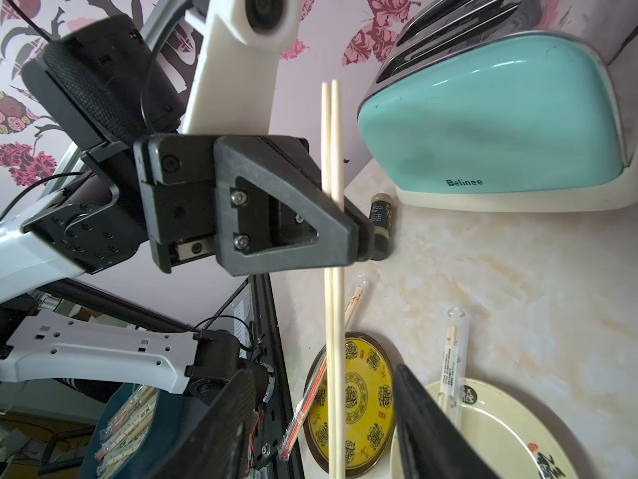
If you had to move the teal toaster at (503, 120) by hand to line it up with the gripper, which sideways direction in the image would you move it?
Left.
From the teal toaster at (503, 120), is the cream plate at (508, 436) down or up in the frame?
Down.
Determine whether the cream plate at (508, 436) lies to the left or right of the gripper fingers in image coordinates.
Right.
